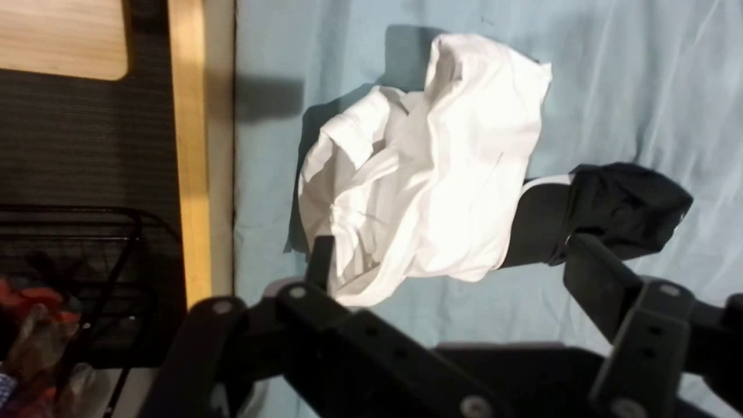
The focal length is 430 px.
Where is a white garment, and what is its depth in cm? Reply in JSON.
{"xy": [414, 169], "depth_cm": 37.8}
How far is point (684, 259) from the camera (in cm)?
63.4
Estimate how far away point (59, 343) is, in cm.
119.8
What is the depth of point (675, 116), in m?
0.507
